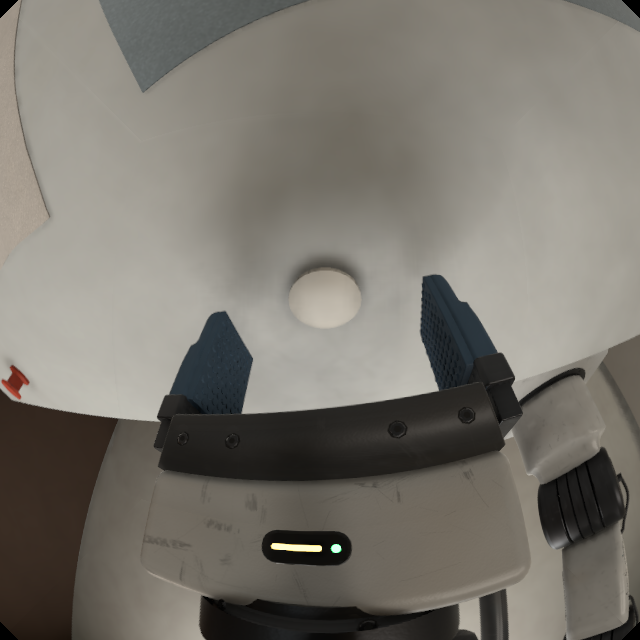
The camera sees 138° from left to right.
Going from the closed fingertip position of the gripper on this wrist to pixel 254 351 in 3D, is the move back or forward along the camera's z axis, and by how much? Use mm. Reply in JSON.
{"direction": "forward", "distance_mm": 62}

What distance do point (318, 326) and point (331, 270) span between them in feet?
0.13

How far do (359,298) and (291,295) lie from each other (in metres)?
0.04

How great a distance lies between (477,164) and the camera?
0.10 m

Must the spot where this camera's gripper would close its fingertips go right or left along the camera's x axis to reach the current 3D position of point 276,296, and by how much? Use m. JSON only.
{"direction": "left", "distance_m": 0.030}

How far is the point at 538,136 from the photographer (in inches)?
3.28

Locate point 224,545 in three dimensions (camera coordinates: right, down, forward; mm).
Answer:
(-22, 51, 42)

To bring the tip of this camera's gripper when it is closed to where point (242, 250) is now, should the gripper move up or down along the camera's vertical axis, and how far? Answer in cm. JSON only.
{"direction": "up", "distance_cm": 4.0}

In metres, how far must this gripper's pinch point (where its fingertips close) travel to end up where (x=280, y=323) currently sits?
0.05

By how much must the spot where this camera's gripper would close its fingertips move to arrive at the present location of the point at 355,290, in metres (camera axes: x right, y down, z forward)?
(0.016, -0.018, 0.014)

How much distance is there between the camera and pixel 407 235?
13.2cm

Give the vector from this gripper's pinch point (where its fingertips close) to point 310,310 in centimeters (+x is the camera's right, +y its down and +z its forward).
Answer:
(-0.9, -0.7, 2.0)

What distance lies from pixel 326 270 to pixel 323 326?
0.125 feet

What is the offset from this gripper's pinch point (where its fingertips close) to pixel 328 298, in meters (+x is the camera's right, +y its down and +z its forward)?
(0.001, -0.013, 0.014)

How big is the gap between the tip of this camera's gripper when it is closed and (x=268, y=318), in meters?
0.06

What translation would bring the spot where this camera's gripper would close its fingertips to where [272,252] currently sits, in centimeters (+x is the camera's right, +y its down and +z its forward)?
(-2.9, -3.8, 0.8)

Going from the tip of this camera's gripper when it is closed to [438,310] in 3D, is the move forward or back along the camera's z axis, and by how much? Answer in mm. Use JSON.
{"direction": "back", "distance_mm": 35}

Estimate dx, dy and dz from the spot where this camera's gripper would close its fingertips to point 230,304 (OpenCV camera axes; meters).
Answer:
(-0.061, -0.011, 0.032)

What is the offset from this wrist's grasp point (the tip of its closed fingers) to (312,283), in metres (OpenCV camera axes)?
(-0.008, -0.021, 0.009)

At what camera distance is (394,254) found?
0.458 feet
